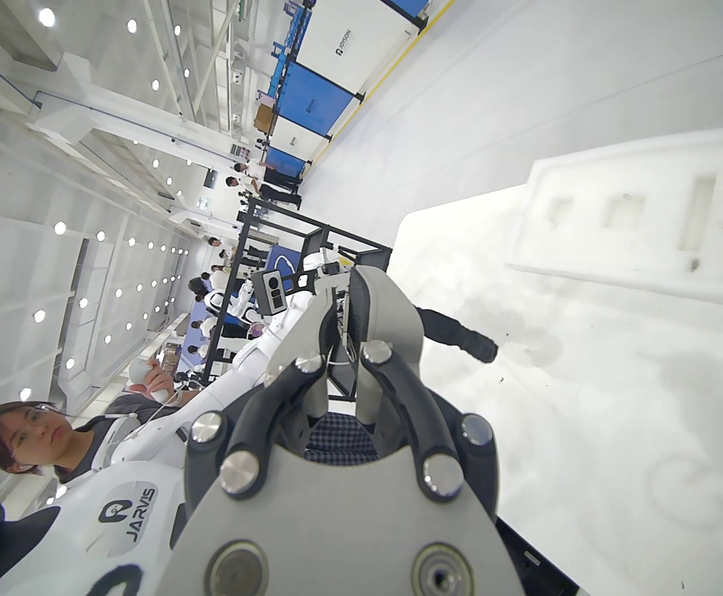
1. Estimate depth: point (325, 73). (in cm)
373.1 centimetres.
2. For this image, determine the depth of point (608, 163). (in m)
0.371 metres.
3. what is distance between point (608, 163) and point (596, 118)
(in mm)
1014 millimetres.
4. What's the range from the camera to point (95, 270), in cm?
535.7 centimetres.
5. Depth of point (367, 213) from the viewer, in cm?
292.8 centimetres.
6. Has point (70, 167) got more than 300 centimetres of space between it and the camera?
Yes.
